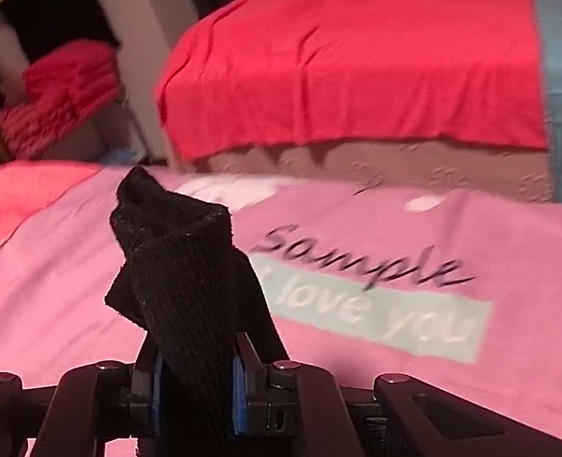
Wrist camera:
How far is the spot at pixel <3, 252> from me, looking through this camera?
Around 50.5 cm.

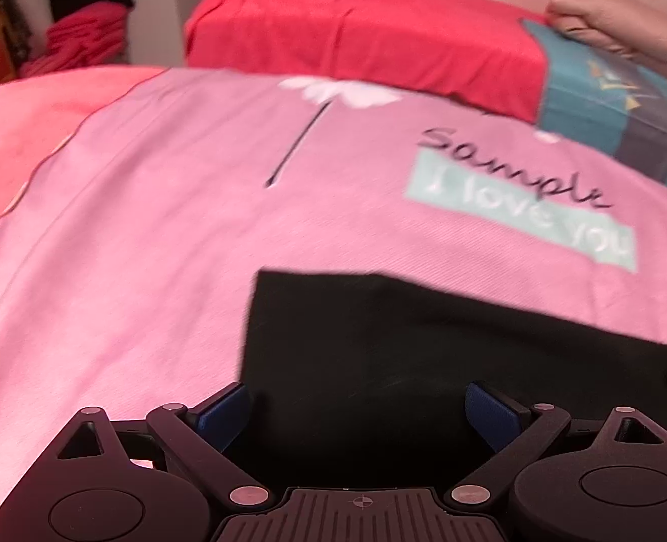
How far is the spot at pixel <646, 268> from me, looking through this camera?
Around 22.4 cm.

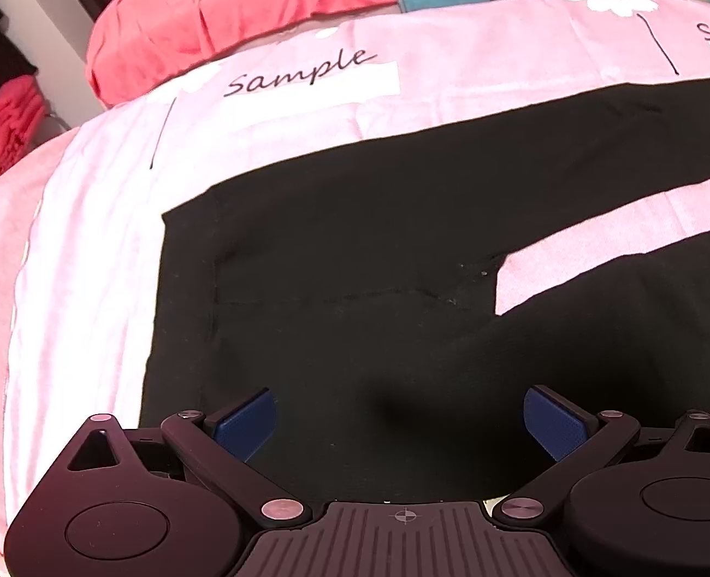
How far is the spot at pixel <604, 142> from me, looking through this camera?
Around 28.6 cm.

